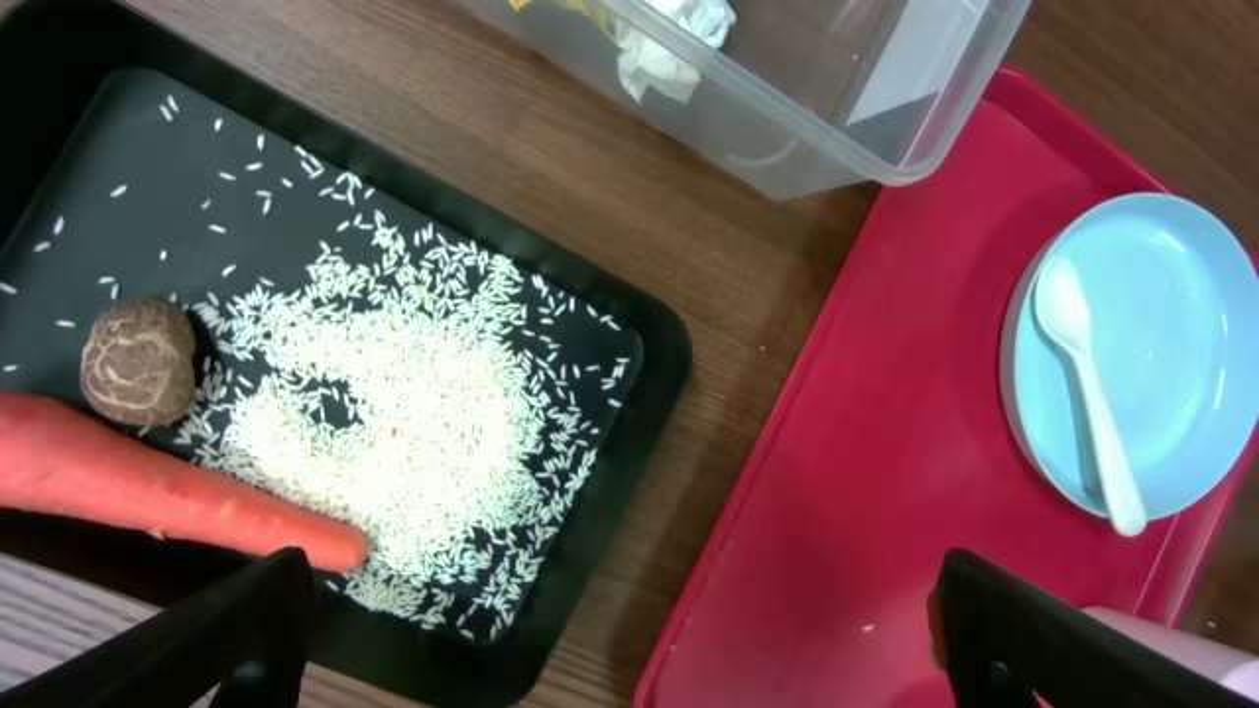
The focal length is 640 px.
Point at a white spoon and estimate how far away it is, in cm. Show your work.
Location: (1059, 294)
Endpoints: (1046, 263), (1136, 533)
Size in pixels = sqrt((1136 - 1046)^2 + (533 - 263)^2) = 285 px
True size ≈ 15.6 cm
Distance from the camera = focal length * true size / size in pixels = 640 * 15.6 / 285 = 35.0 cm
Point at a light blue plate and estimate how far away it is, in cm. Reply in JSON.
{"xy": [1165, 268], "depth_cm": 38.0}
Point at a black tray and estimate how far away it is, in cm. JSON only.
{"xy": [425, 665], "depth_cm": 28.0}
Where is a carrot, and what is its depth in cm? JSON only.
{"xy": [81, 472], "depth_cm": 22.5}
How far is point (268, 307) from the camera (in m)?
0.266
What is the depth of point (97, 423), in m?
0.240
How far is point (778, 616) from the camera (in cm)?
33.0
